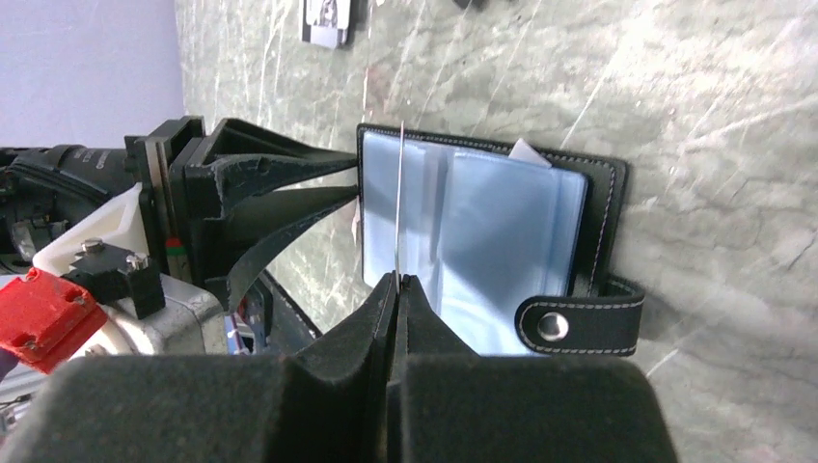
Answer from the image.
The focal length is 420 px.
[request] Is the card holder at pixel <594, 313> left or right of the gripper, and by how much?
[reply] Close to 6.0 cm to the right.
